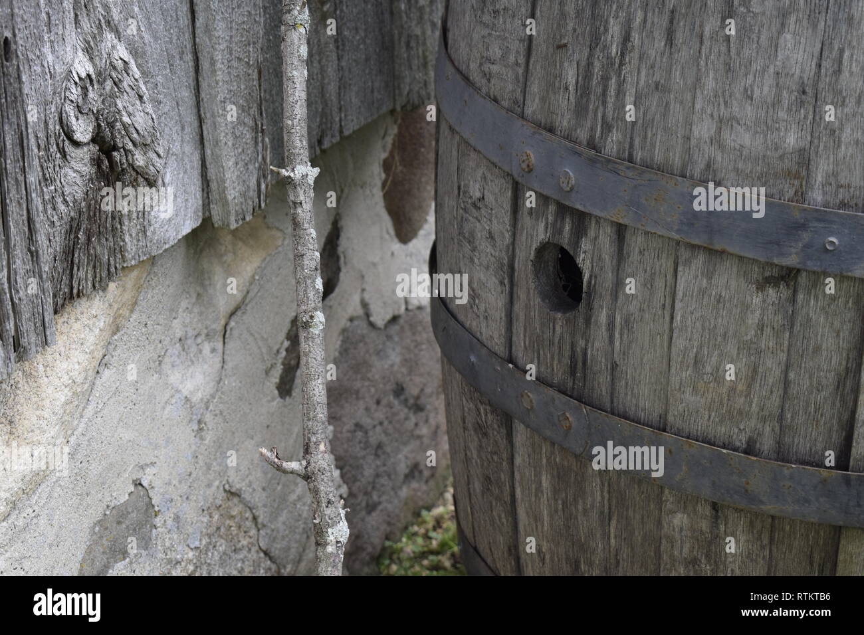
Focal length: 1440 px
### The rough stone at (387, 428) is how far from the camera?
1.81 m

